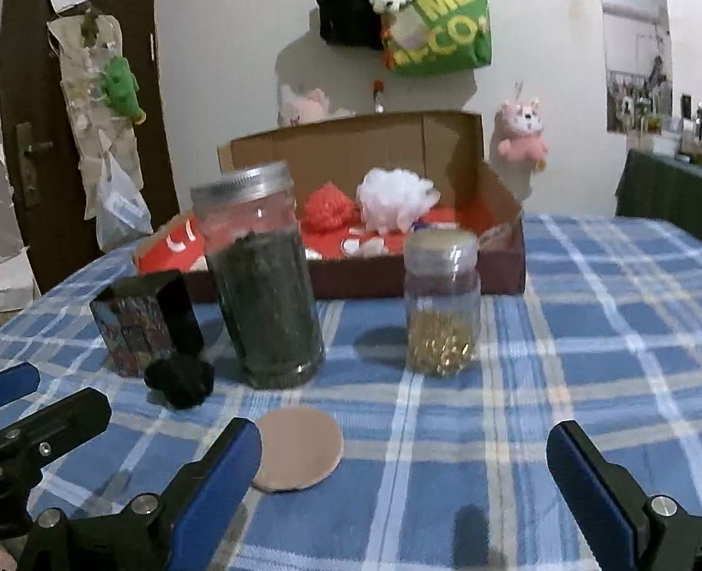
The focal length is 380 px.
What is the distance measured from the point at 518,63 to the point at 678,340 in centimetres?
124.5

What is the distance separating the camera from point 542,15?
969mm

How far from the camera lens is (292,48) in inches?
48.62

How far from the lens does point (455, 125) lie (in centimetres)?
47.3

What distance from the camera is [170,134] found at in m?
1.489

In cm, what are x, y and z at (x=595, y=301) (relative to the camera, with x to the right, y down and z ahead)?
(19.5, 0.9, 26.3)

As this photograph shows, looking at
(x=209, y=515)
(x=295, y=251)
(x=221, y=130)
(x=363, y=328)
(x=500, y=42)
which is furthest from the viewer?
(x=221, y=130)

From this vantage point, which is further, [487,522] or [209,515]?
[487,522]

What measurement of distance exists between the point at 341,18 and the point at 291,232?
1142 millimetres

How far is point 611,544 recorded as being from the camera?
52 millimetres

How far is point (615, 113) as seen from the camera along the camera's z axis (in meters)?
1.045

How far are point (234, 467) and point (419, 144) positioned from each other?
486 millimetres

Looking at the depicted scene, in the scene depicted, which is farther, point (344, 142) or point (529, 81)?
point (529, 81)

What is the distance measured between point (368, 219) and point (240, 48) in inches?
50.15

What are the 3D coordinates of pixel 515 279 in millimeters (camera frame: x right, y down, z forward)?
(129, -6, 283)

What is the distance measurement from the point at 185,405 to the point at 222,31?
1564mm

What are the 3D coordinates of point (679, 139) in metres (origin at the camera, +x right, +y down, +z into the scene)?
(1.132, -0.564, 0.914)

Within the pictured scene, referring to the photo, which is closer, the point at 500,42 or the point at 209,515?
the point at 209,515

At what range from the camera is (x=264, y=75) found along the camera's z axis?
4.271 ft

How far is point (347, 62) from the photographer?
1219 mm

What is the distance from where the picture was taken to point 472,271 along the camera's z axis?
0.654ft

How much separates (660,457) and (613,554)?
0.398ft

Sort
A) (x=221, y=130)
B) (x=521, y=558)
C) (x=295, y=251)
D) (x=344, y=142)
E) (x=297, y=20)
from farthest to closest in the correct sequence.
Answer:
1. (x=221, y=130)
2. (x=297, y=20)
3. (x=344, y=142)
4. (x=295, y=251)
5. (x=521, y=558)
